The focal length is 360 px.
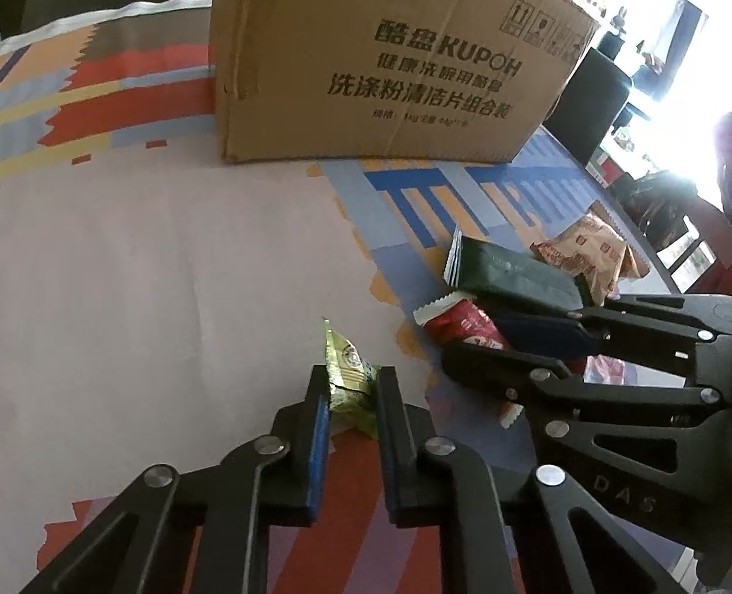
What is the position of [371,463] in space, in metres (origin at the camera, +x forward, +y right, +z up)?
(0.125, 0.002, -0.062)

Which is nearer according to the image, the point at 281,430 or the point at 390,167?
the point at 281,430

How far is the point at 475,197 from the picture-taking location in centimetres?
23.4

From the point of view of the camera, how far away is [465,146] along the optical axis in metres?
0.236

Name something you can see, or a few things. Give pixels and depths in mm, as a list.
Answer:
- tilted green candy (349, 376): 115 mm
- tablecloth (91, 297): 122 mm

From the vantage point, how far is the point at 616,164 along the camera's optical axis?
1.510 m

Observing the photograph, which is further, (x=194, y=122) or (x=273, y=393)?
(x=194, y=122)

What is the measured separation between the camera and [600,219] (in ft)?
0.699

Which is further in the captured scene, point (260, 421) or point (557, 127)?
point (557, 127)

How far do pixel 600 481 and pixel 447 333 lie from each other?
3.67 inches

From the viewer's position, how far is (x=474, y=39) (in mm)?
154

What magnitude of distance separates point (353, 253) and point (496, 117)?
14.6cm

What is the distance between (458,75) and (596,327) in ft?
0.502

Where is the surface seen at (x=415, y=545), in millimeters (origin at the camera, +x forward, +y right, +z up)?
(111, 19, -92)

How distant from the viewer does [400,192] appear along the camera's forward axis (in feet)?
0.692

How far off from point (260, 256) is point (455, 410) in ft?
0.358

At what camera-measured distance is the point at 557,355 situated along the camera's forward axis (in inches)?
5.56

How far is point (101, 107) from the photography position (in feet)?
0.602
